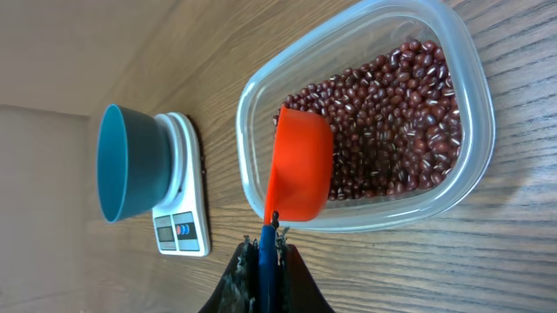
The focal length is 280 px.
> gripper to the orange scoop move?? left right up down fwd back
1.3 cm right, then 1.3 cm up, then 5.7 cm forward
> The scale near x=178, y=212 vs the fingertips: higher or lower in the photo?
higher
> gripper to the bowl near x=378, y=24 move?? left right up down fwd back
5.5 cm right, then 7.2 cm up, then 9.8 cm forward
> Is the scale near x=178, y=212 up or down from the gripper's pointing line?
down
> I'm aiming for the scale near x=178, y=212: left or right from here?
left
